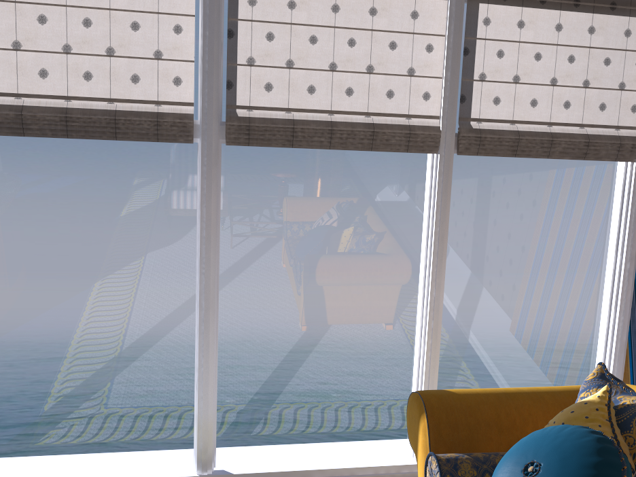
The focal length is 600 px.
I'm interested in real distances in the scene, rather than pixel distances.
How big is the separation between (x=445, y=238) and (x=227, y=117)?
5.26ft

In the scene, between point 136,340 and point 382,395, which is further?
point 382,395

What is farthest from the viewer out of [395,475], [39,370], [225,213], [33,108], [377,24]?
[225,213]

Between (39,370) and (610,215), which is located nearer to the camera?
(39,370)

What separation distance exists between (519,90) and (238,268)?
2192cm

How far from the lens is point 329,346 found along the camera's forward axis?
25908mm

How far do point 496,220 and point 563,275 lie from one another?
12.7 ft

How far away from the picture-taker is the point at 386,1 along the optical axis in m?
3.70

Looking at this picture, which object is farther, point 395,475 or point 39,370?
point 39,370

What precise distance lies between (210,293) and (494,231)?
25.0 meters

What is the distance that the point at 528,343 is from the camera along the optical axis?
2685 centimetres

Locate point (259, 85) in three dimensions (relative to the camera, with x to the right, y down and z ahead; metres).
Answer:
(-0.36, -0.92, 3.64)

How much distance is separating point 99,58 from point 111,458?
444 cm

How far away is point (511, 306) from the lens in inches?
1059

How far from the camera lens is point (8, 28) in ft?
11.0

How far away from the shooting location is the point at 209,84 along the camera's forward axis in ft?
11.7

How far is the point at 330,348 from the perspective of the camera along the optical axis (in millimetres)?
25913

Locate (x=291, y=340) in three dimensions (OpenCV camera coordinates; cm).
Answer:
(-111, 434, 2560)

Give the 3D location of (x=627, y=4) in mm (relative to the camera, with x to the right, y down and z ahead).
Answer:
(2044, -1547, 3962)

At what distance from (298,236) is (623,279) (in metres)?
22.0

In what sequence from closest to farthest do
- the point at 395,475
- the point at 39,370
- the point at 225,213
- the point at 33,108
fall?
the point at 33,108 → the point at 395,475 → the point at 39,370 → the point at 225,213

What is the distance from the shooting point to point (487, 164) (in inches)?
1086

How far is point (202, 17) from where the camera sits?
3544mm
